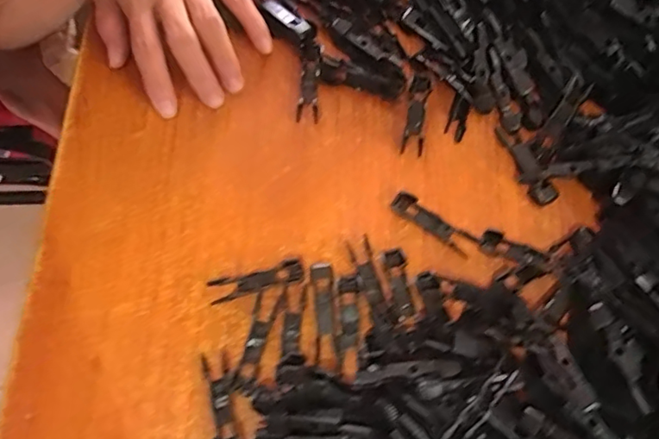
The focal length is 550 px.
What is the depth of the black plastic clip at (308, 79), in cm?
35.8
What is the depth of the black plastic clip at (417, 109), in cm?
35.4
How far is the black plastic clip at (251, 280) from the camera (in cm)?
32.0
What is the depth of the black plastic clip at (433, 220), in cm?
33.2
